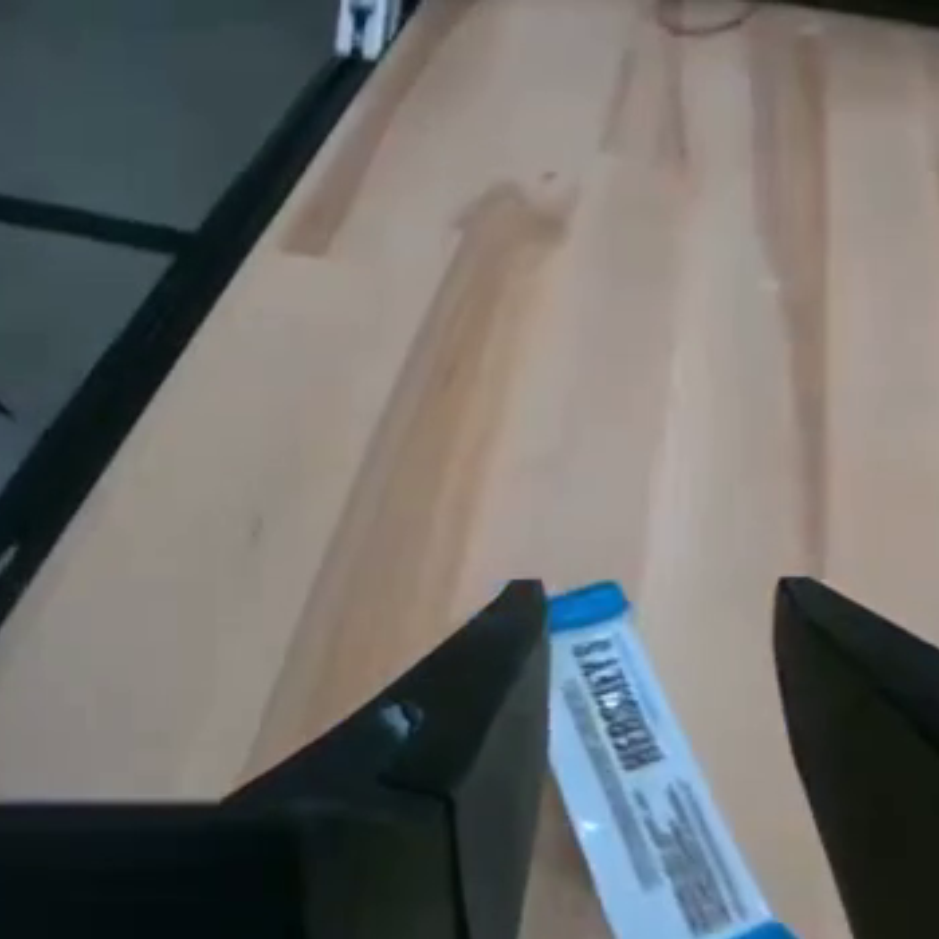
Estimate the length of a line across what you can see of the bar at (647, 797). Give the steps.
Actual size ≈ 2.8 cm
Edge pixels: (575, 835), (699, 772)
Size in pixels = sqrt((699 - 575)^2 + (835 - 772)^2) = 139 px
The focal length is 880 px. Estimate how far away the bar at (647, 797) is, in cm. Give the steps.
Depth = focal length * actual size / size in pixels = 880 * 2.8 / 139 = 17.7 cm
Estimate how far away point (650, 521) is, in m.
0.226
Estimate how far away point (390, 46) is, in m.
0.370
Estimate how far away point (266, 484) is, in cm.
22.3
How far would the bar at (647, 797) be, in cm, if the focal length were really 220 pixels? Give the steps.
Depth = focal length * actual size / size in pixels = 220 * 2.8 / 139 = 4.4 cm
